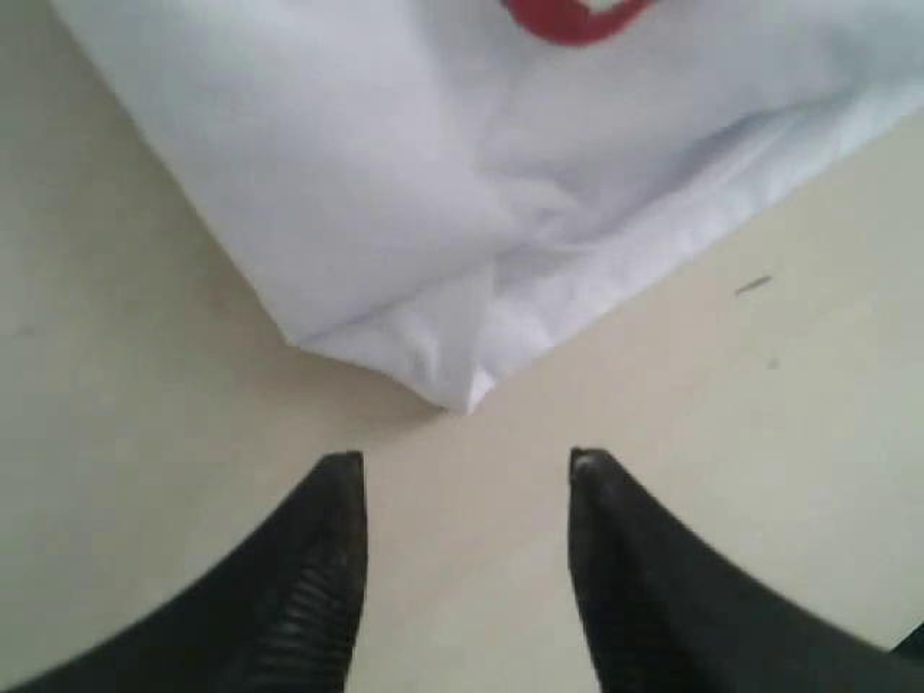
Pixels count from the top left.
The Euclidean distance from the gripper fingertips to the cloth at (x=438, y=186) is 0.066 meters.
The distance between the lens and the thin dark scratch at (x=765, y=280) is 0.229 meters.
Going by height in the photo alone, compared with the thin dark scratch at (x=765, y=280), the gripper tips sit lower.
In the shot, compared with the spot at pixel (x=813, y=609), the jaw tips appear higher.
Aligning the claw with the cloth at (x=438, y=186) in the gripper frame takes 0.006 meters left and 0.045 meters up.
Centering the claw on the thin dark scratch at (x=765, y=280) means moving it 0.096 meters right and 0.002 meters up.
